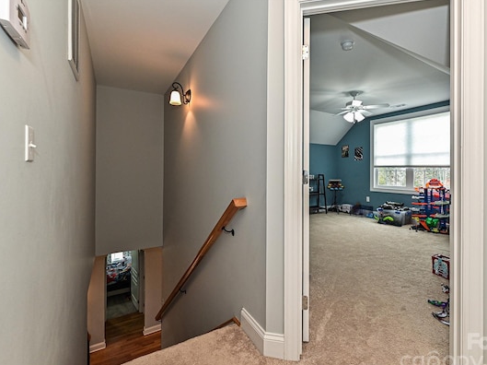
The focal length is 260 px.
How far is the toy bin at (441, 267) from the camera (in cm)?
271.3
